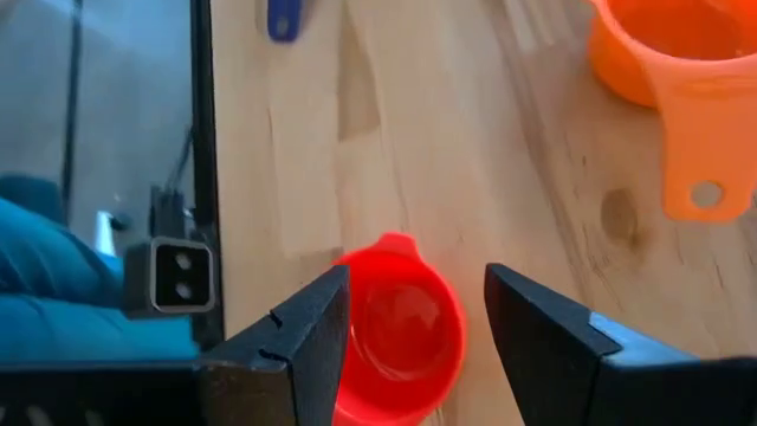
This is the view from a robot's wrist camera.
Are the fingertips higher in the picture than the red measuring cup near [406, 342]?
Yes.

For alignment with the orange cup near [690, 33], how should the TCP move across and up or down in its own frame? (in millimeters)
Right 151mm, up 76mm.

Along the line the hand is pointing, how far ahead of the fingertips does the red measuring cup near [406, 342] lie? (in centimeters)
7.3cm.

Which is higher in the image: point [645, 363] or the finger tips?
The finger tips.

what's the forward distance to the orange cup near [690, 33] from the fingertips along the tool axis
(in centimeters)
12.8cm.

